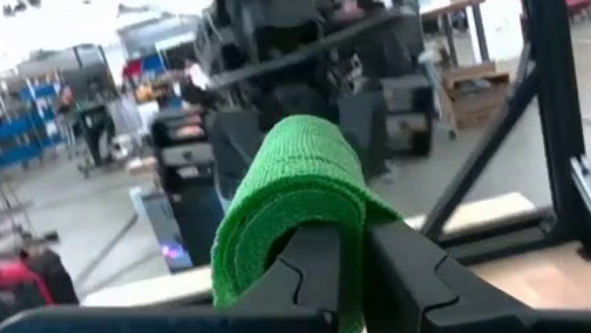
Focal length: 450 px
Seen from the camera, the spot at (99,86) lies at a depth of four hundred seventy-one centimetres.
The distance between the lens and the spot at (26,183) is four hundred sixty-one centimetres.
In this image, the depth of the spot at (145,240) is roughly three hundred twenty-four centimetres.
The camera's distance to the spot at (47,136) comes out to four hundred sixty-seven centimetres.
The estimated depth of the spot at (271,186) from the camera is nine centimetres.
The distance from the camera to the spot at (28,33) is four hundred forty centimetres.
